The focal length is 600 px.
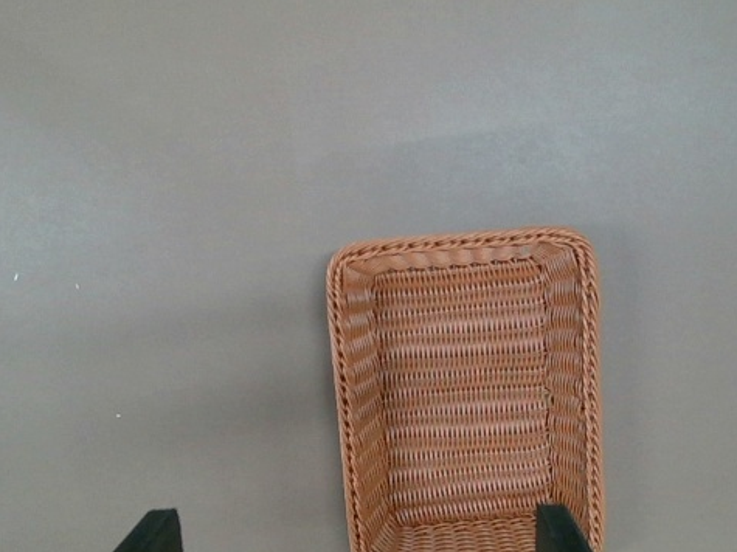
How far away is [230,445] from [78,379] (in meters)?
0.181

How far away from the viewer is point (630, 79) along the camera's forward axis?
22.09 inches

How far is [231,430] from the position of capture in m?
0.646

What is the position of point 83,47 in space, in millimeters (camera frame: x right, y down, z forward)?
(-284, -228, 620)

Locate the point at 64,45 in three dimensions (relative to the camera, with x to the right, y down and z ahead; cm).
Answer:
(-30.4, -23.0, 62.2)

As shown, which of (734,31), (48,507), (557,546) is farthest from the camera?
(48,507)

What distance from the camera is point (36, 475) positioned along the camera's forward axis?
0.680 m

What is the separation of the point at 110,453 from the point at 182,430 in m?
0.088

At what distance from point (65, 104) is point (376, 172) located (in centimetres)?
32.4

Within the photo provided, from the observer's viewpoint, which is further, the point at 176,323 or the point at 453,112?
the point at 176,323

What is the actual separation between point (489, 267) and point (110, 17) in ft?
1.473

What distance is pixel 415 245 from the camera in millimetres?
567

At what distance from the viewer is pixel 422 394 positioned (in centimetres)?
61.4

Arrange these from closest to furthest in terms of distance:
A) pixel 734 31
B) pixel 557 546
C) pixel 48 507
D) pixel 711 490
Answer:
1. pixel 557 546
2. pixel 734 31
3. pixel 711 490
4. pixel 48 507

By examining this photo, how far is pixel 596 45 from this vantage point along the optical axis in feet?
1.843

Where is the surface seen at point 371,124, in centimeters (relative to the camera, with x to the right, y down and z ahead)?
(0.4, -14.8, 59.4)

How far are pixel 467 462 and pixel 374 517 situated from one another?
4.36 inches

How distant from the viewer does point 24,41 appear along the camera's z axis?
0.626 meters

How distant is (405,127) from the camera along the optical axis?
591mm

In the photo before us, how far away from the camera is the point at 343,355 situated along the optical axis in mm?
570

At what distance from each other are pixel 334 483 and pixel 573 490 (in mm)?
248

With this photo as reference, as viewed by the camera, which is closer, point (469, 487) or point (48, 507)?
point (469, 487)

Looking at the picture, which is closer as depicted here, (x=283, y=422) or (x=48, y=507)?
(x=283, y=422)
